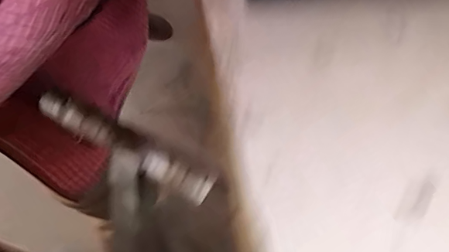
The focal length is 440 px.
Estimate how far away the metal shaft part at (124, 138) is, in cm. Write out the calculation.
Edge pixels: (40, 100), (208, 192)
Real size ≈ 18.4 cm
Size in the image = √((208 - 40)² + (192 - 100)²) = 192 px
Distance = focal length · real size / size in the image = 440 · 18.4 / 192 = 42.2 cm
